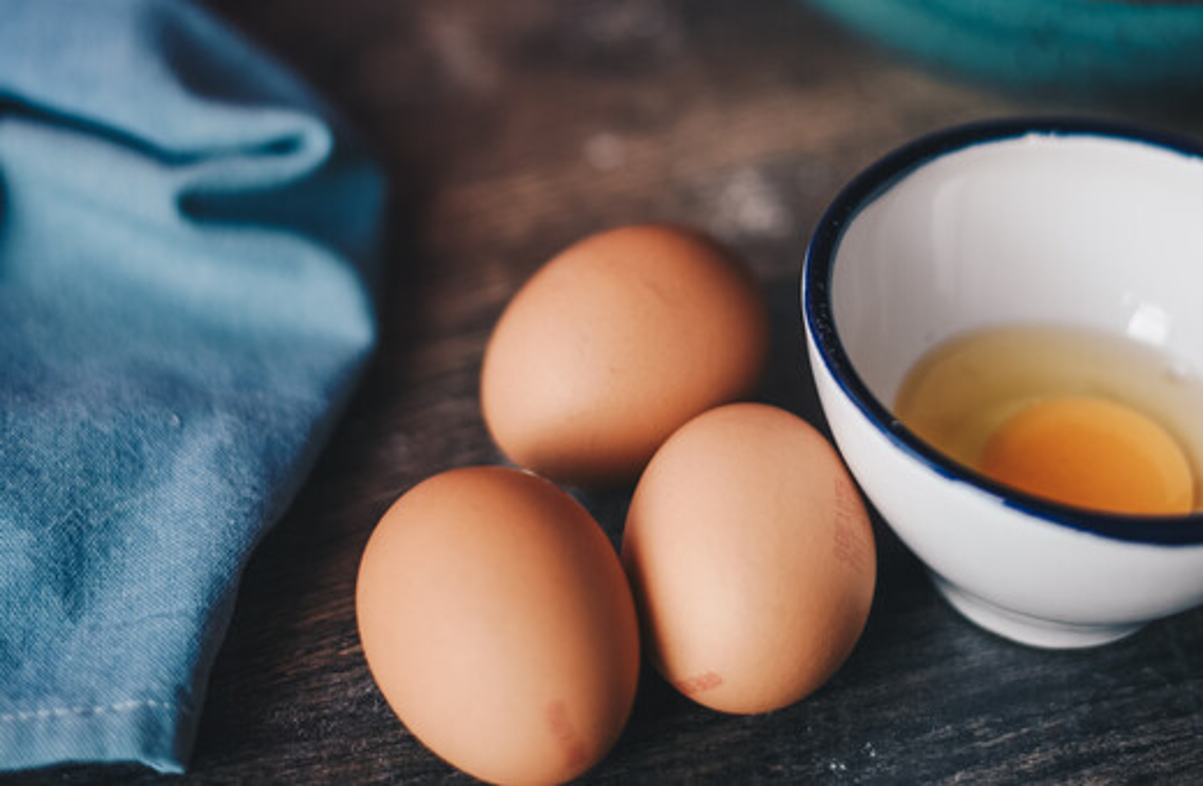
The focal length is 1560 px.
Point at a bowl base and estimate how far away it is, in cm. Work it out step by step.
Location: (1028, 623)
Opposite edges: (935, 586), (1134, 632)
Apparent size = sqrt((1134 - 935)**2 + (632 - 586)**2) = 204 px
Real size ~ 3.7 cm
Depth = focal length * real size / apparent size = 1560 * 3.7 / 204 = 28.3 cm
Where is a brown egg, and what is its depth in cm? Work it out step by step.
Location: (748, 558)
Opposite edges: (741, 405), (755, 710)
Apparent size = sqrt((755 - 741)**2 + (710 - 405)**2) = 305 px
Real size ~ 5.2 cm
Depth = focal length * real size / apparent size = 1560 * 5.2 / 305 = 26.6 cm
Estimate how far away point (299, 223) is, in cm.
36.0
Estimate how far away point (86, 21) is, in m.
0.353
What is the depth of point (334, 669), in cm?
28.7
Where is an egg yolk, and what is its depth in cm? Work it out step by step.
Location: (1090, 458)
Opposite edges: (991, 438), (1192, 477)
Apparent size = sqrt((1192 - 991)**2 + (477 - 438)**2) = 205 px
Real size ~ 4.0 cm
Depth = focal length * real size / apparent size = 1560 * 4.0 / 205 = 30.4 cm
